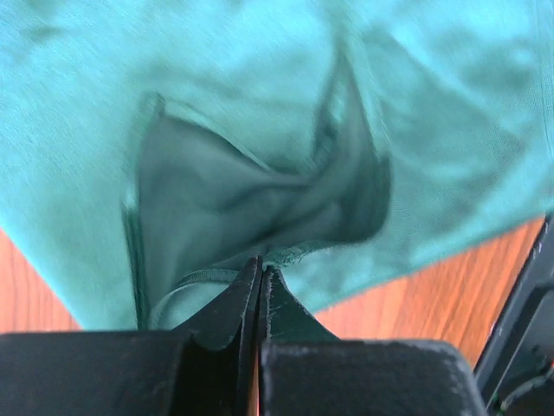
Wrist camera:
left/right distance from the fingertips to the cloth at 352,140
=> right by 4.5 cm
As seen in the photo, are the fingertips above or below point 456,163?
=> below
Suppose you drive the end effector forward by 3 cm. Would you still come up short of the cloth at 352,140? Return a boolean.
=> true
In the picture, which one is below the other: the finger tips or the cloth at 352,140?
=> the finger tips
